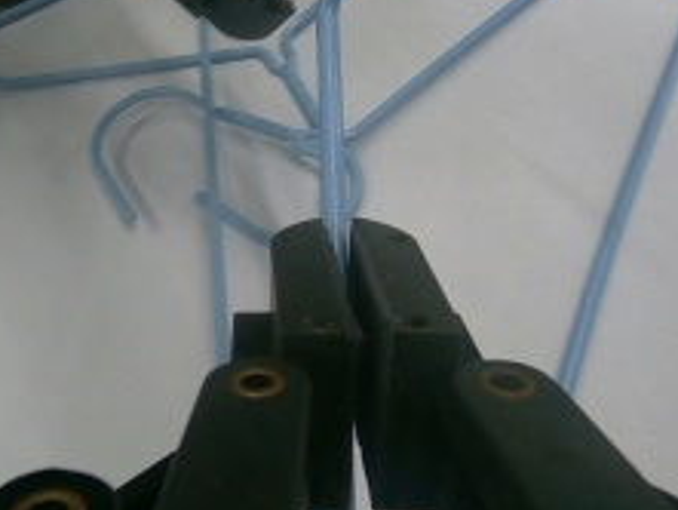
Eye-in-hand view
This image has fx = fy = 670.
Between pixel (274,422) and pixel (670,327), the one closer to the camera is pixel (274,422).
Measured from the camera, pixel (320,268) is 4 in away.
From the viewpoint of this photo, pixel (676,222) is 8 in away.
